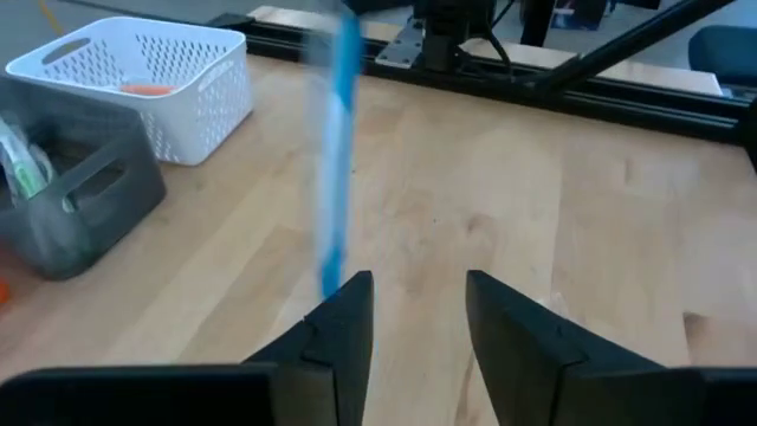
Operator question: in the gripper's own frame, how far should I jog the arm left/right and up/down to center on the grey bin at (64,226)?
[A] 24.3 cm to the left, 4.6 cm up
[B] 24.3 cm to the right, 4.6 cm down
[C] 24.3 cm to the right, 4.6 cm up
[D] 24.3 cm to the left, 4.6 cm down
D
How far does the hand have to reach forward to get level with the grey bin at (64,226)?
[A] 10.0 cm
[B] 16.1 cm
B
